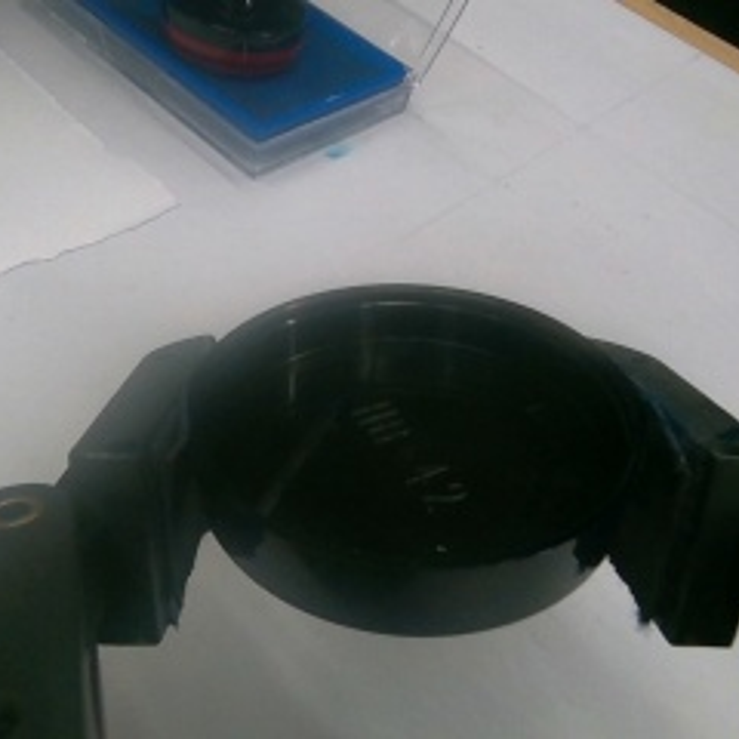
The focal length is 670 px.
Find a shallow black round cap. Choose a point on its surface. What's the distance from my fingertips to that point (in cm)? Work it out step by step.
Where the fingertips would meet: pixel (392, 420), depth ~ 11.2 cm
Shallow black round cap: pixel (417, 423), depth ~ 10.7 cm
Ahead = object depth - fingertip depth = 10.7 - 11.2 = -0.5 cm
Right of the fingertips ~ 0.4 cm
Down from the fingertips ~ 0.0 cm
Distance = sqrt(ahead**2 + right**2 + down**2) = sqrt((-0.5)**2 + 0.4**2 + 0.0**2) = 0.6 cm
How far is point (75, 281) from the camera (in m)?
0.186
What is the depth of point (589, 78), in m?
0.334
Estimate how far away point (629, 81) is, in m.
0.342
